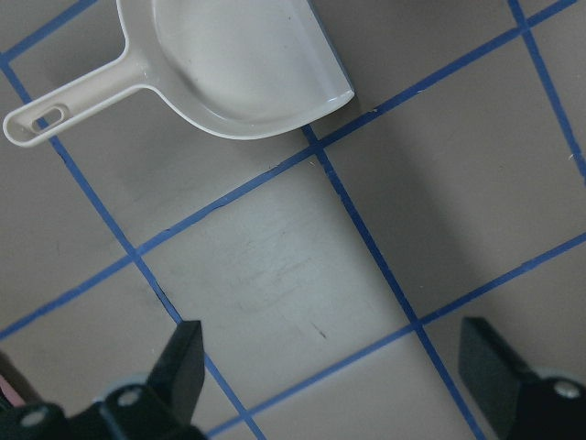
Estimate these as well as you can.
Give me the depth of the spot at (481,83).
43.4 centimetres.
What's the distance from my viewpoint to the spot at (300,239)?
47.2 centimetres.
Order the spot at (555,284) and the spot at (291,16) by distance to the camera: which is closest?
The spot at (291,16).
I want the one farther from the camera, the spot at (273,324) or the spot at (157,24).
The spot at (273,324).
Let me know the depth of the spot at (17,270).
48.4 centimetres.
